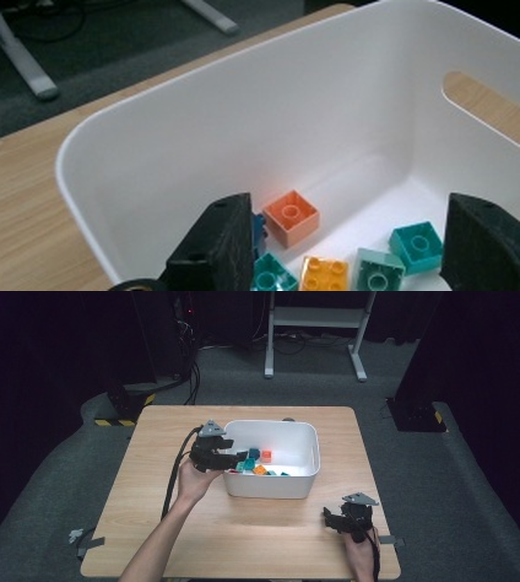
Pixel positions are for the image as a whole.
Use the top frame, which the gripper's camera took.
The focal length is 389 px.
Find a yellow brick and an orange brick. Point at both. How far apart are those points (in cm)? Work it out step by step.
Yellow brick: at (324, 283), depth ~ 26.4 cm
Orange brick: at (291, 216), depth ~ 30.0 cm
Offset in the image plane ~ 5.0 cm
Depth offset = 30.0 - 26.4 = 3.6 cm
Straight-line distance = sqrt(offset in the image plane**2 + depth offset**2) = sqrt(5.0**2 + 3.6**2) = 6.2 cm
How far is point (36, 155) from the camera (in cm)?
34.1
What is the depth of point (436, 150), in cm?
32.5
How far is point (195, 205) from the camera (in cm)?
24.7
